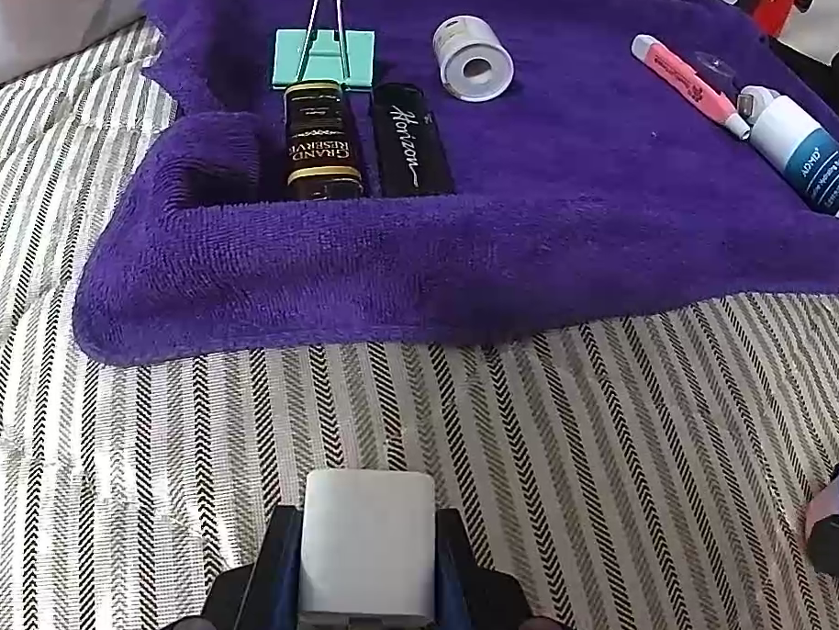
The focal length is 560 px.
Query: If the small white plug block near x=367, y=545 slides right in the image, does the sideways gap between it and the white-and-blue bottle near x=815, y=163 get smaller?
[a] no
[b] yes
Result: [b]
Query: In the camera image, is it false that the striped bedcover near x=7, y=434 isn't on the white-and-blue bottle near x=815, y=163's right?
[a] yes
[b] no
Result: [b]
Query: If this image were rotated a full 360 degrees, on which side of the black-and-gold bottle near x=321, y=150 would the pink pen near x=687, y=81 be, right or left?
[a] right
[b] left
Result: [a]
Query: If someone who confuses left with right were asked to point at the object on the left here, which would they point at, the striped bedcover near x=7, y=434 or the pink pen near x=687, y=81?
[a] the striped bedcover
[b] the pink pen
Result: [b]
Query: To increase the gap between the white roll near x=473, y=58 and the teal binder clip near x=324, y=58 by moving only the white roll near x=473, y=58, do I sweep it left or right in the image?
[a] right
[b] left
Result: [a]
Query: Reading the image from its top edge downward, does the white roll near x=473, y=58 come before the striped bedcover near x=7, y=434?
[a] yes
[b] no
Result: [a]
